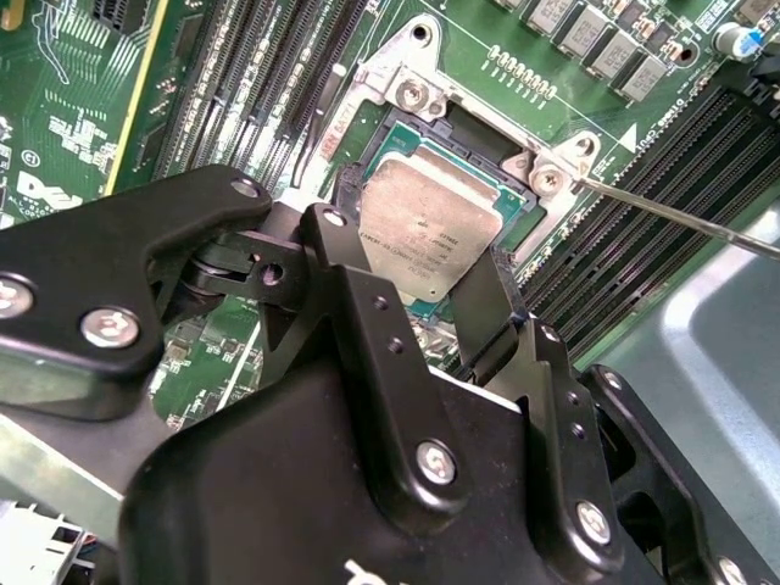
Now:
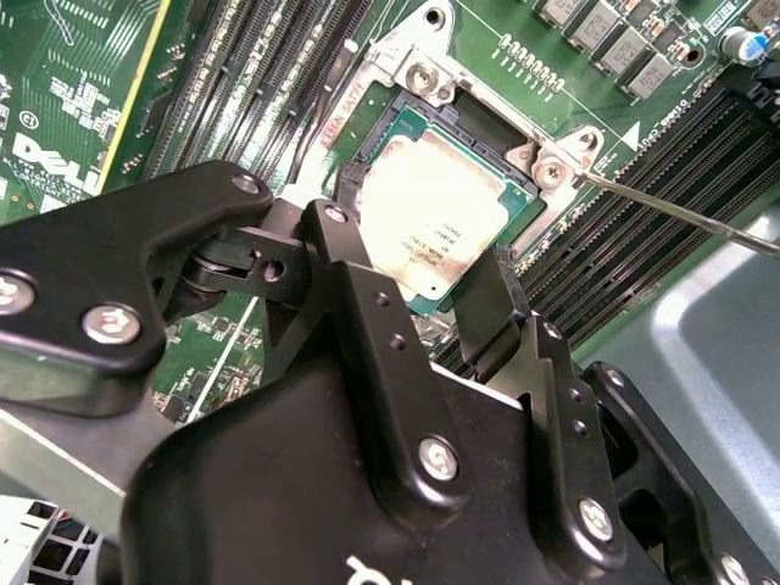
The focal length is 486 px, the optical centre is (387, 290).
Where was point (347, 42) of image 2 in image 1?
[335, 65]
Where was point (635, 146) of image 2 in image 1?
[633, 148]
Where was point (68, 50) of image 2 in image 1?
[64, 89]
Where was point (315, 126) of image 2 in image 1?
[309, 149]
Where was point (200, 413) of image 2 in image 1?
hidden
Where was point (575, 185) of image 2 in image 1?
[574, 191]
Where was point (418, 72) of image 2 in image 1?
[408, 89]
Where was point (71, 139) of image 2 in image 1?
[72, 174]
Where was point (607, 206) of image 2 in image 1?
[608, 210]
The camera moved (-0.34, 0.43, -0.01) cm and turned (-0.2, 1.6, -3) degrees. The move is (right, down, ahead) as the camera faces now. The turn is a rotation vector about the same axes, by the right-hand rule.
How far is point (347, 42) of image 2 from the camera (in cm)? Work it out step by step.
Match in image 1: (335, 65)
Lens distortion: small
Without the rotation = (335, 65) rotated by (0.2, -1.6, 3) degrees = (333, 59)
Disparity in y = 59 - 42 = 17 px
Pixels from centre = 59 - 290 = -231 px
Depth = (focal length · move down - pixels from centre · move ahead) / disparity = (486 · 0.43 - (-231) · (-0.01)) / 17 = (208.98 - 2.31) / 17 = 206.67 / 17 = 12.2 cm
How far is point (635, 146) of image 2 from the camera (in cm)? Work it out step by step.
Match in image 1: (633, 148)
Lens distortion: small
Without the rotation = (633, 148) rotated by (0.2, -1.6, 3) degrees = (623, 161)
Disparity in y = 161 - 146 = 15 px
Pixels from centre = 161 - 290 = -129 px
Depth = (focal length · move down - pixels from centre · move ahead) / disparity = (486 · 0.43 - (-129) · (-0.01)) / 15 = (208.98 - 1.29) / 15 = 207.69 / 15 = 13.8 cm
